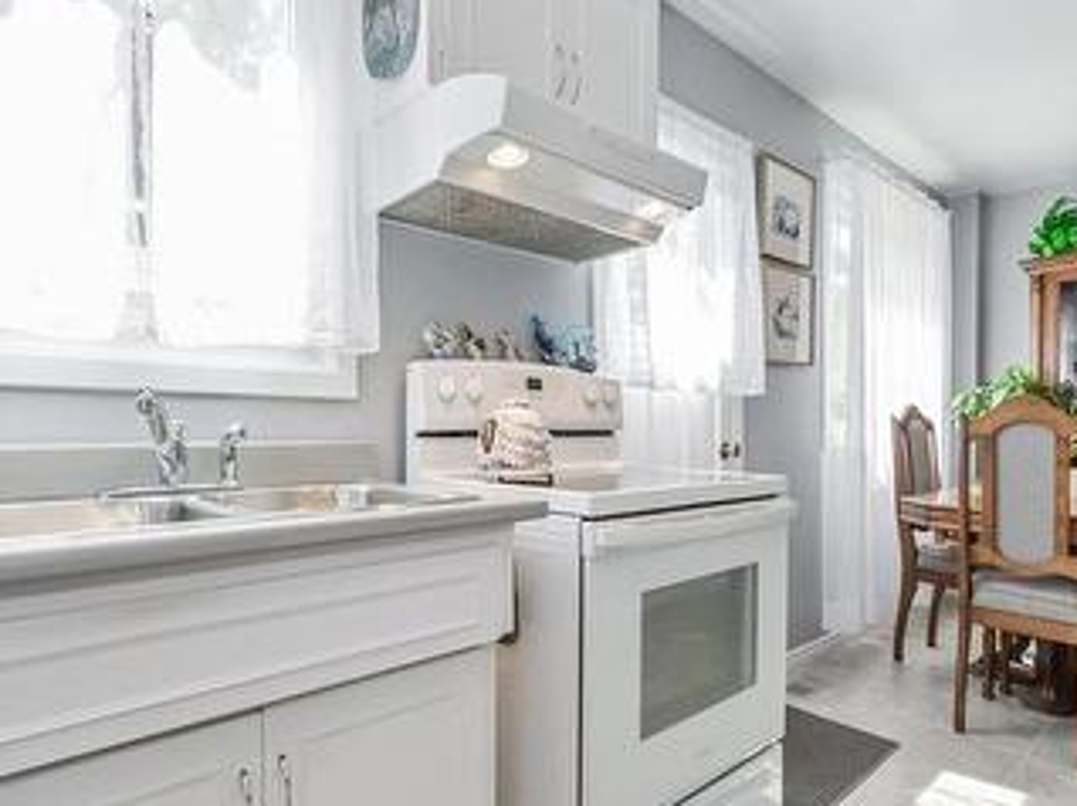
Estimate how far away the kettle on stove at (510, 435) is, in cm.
161.0
